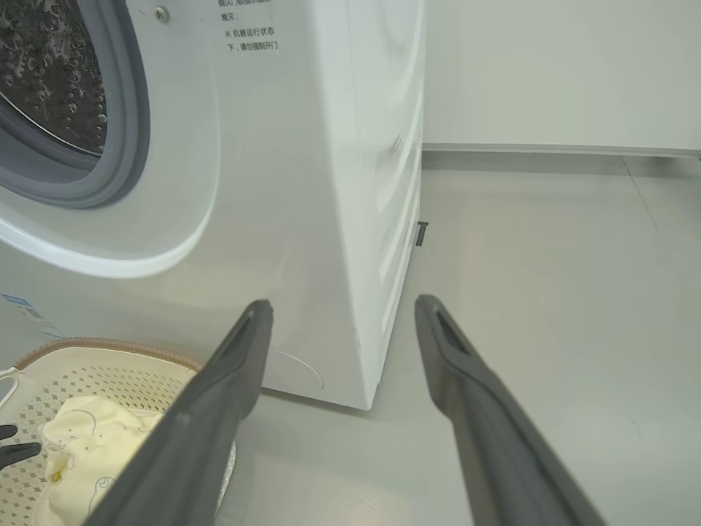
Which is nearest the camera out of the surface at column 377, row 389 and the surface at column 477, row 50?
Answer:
The surface at column 377, row 389.
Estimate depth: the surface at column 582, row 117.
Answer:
29.2 inches.
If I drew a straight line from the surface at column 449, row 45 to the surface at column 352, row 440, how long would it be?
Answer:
28.1 inches.
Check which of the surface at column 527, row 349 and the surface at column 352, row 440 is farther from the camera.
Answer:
The surface at column 527, row 349.
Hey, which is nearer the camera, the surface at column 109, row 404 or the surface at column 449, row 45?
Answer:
The surface at column 109, row 404.
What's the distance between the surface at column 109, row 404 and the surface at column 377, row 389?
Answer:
12.6 inches.
